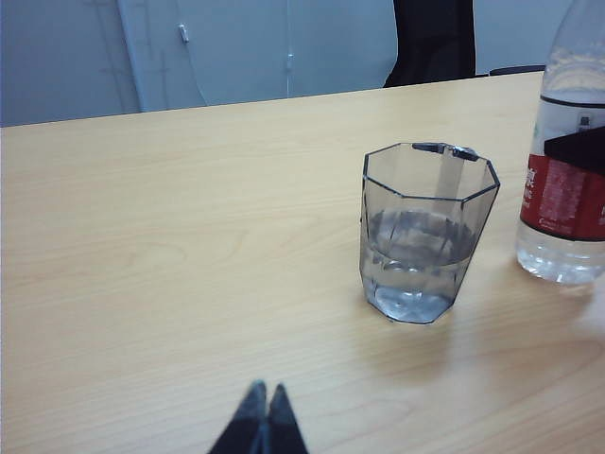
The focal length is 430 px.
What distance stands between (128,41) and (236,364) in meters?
1.67

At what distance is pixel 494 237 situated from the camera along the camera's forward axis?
0.38 metres

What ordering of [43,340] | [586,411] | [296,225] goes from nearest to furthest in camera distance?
1. [586,411]
2. [43,340]
3. [296,225]

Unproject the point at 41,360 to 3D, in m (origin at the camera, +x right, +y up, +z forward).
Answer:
(-0.168, -0.083, 0.269)

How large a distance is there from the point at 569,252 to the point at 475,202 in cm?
11.0

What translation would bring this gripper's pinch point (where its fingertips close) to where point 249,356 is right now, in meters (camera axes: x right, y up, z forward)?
(-0.029, -0.042, 0.175)

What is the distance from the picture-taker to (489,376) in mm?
256

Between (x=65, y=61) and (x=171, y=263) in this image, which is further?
(x=65, y=61)

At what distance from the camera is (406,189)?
0.996 ft

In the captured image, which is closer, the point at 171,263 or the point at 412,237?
the point at 412,237

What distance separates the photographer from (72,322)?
0.30 m

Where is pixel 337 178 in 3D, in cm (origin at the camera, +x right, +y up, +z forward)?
(3.0, 5.5, 47.2)

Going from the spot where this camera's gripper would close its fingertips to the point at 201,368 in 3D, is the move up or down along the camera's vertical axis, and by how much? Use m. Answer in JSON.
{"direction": "down", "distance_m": 0.048}

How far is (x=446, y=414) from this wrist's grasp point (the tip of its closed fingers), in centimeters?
17.5

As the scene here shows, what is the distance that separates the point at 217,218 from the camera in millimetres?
405

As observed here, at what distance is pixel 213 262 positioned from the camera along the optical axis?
34.8 cm

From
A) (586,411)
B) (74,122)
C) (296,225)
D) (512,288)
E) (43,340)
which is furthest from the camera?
(74,122)

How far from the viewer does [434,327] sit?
0.947 ft

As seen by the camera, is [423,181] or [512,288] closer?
[423,181]

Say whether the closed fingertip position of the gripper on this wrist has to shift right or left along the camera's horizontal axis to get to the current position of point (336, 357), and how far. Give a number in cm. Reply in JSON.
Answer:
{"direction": "right", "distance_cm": 2.5}

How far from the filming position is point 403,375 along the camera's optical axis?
10.12 inches

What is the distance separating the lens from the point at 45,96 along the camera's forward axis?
1617 millimetres

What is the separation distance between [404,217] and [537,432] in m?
0.13

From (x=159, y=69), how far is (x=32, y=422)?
167.7 cm

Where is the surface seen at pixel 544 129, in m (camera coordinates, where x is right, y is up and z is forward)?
(0.150, 0.063, 0.276)

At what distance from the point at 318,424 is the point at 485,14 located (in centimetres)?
219.0

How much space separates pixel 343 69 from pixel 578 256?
1.77 meters
